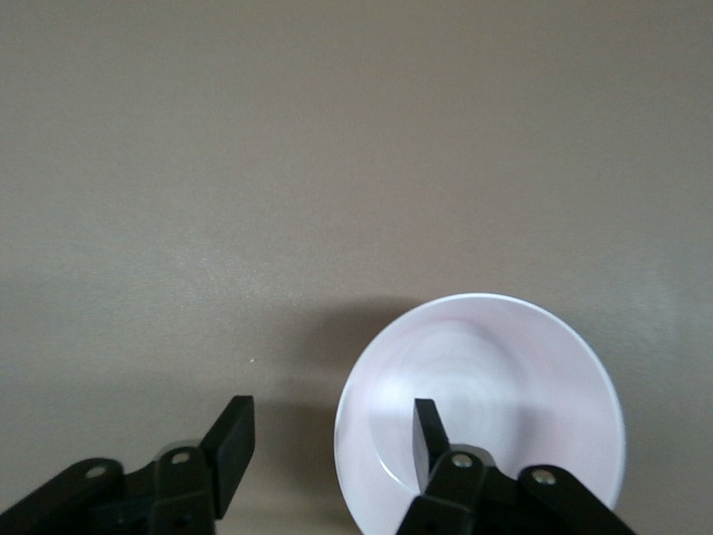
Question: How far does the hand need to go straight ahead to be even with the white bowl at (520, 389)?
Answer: That'd be 42mm.

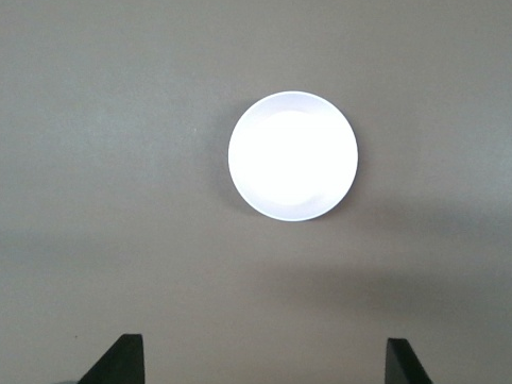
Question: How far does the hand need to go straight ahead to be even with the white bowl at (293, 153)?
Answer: That'd be 255mm.

